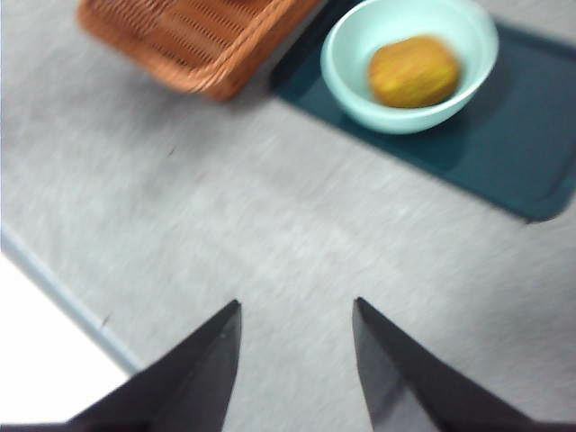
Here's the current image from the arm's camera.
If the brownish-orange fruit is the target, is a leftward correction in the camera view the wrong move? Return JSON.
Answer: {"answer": "yes"}
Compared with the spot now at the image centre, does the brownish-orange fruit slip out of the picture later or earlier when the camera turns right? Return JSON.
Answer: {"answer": "later"}
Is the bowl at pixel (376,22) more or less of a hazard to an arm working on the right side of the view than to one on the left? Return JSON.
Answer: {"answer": "more"}
